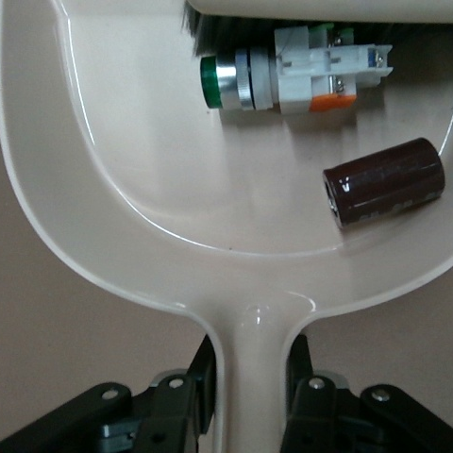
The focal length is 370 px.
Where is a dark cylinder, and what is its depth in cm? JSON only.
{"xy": [386, 184], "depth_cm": 18.7}
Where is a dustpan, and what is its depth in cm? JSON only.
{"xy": [256, 208], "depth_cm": 21.5}
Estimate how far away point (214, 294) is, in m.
0.177
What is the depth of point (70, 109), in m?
0.208
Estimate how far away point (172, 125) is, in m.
0.213
